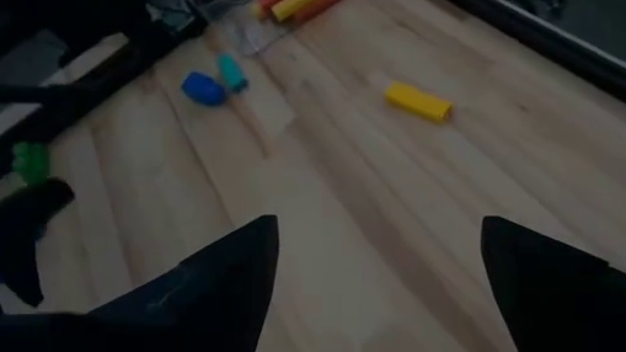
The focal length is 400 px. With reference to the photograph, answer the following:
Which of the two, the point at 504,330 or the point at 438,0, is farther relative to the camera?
the point at 438,0

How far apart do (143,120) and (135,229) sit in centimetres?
18.9

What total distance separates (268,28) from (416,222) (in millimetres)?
399

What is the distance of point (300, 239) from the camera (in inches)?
16.81

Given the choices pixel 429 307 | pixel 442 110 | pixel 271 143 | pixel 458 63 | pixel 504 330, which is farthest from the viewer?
pixel 271 143

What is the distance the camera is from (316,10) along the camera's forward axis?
0.592 metres

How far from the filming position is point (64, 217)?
0.591 meters

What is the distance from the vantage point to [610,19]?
4.352 ft

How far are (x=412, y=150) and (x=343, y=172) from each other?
0.259ft

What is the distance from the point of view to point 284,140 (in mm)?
501

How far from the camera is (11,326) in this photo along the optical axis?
3.8cm

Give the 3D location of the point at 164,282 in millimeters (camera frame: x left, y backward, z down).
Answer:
(25, -71, 18)

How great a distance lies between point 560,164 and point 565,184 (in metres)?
0.020

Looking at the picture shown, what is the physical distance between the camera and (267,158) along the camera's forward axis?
499mm

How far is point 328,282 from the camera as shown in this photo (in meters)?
0.392

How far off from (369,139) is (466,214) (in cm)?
14.0

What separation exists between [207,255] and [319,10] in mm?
575

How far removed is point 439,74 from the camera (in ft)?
1.500

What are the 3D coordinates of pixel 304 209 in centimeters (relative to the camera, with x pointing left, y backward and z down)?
(0.8, -44.2, 3.6)

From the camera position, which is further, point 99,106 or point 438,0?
point 99,106

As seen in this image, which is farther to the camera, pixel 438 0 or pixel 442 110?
pixel 438 0

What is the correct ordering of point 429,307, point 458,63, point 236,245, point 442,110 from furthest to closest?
1. point 458,63
2. point 442,110
3. point 429,307
4. point 236,245

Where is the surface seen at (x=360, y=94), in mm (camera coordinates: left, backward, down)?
(-60, -489, -101)
